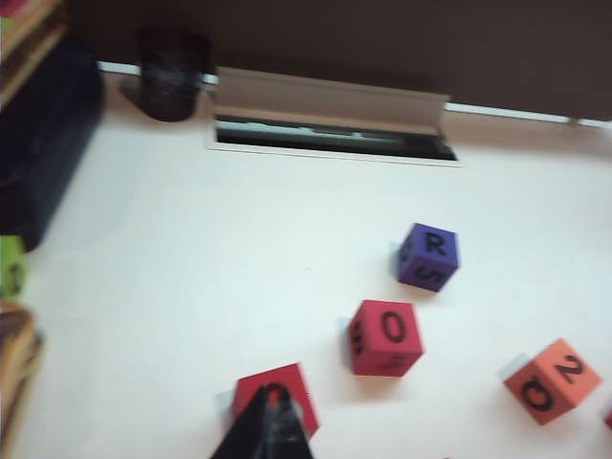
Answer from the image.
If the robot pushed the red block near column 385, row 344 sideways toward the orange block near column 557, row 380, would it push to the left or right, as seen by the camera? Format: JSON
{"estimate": "right"}
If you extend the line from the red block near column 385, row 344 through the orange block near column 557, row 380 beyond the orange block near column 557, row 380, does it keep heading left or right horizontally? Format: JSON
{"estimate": "right"}
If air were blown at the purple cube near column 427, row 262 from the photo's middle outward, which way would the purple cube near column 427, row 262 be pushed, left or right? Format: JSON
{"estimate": "right"}
